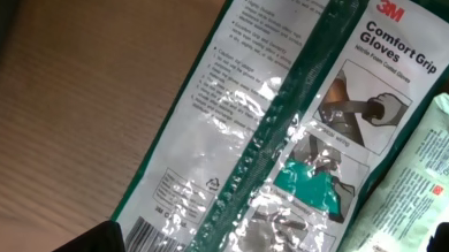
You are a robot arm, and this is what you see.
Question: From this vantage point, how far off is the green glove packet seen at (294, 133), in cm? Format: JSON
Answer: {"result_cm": 21.7}

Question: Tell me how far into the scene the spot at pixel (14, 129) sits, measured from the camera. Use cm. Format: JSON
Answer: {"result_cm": 26.6}

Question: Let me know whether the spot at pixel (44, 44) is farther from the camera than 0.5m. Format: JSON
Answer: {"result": false}

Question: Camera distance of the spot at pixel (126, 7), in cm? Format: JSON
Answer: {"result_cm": 24.0}

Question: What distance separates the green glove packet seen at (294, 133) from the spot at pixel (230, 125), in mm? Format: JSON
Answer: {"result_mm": 38}

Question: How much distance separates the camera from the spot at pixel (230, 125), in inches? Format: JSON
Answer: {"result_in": 8.9}

